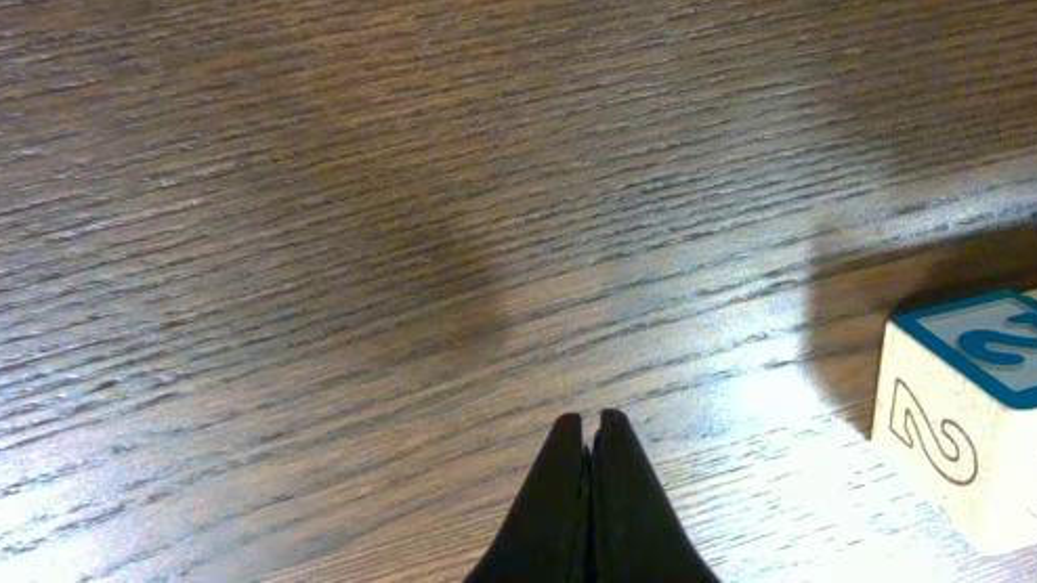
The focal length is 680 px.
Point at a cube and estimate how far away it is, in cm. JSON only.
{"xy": [1008, 391], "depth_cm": 10.7}
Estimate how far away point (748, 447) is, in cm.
13.2
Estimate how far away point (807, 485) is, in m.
0.140
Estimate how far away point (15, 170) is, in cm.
8.3
